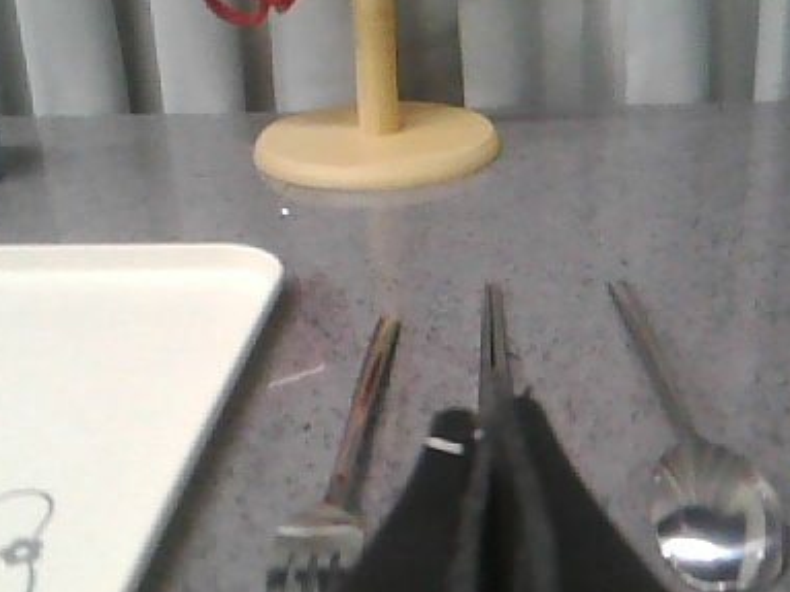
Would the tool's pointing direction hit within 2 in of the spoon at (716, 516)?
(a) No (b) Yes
a
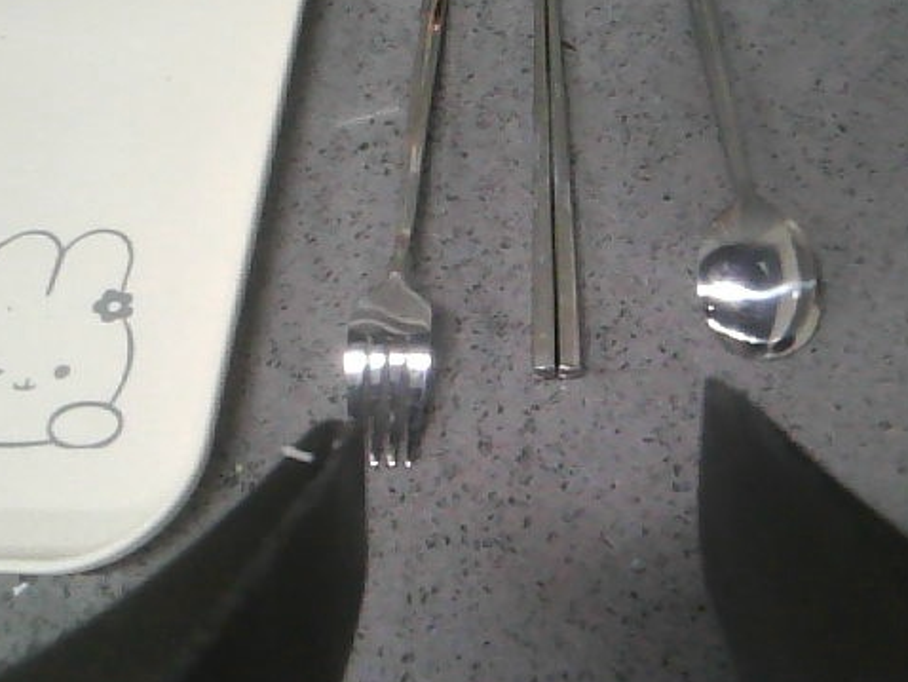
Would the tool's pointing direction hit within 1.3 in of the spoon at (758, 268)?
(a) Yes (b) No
b
